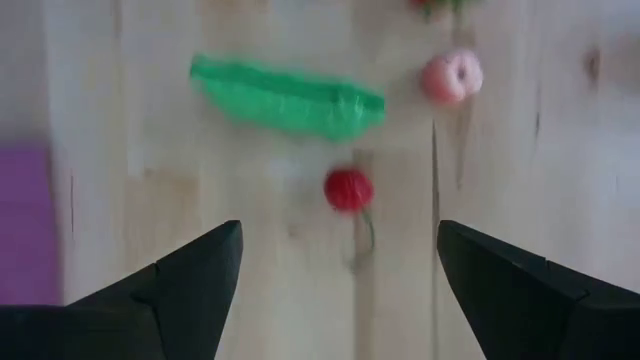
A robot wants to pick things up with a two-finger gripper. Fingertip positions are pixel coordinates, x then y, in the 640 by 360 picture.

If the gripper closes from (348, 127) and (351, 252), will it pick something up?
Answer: No

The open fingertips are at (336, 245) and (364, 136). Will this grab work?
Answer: No

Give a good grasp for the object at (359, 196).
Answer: [[309, 206], [387, 174]]

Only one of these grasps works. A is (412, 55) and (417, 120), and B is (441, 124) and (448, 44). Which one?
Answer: B

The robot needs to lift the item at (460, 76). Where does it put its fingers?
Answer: [[418, 49], [472, 118]]

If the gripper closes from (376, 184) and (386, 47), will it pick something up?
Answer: No

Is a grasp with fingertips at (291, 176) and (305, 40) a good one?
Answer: Yes

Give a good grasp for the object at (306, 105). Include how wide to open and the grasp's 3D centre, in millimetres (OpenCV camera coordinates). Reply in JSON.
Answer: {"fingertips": [[283, 151], [300, 63]], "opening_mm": 48, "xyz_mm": [-15, -40, 177]}

